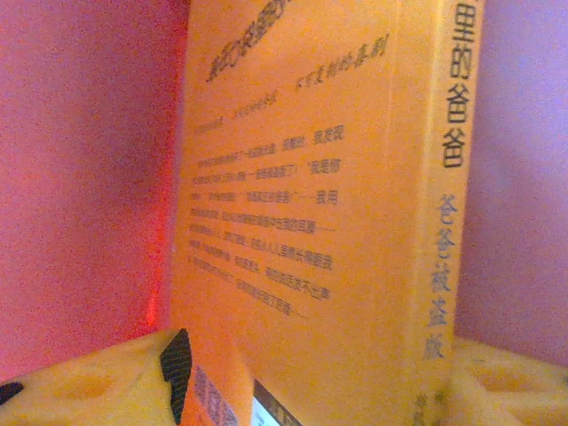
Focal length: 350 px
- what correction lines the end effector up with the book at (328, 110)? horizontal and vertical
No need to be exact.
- Right: 0 inches, up: 2 inches
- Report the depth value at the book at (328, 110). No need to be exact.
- About 3 inches
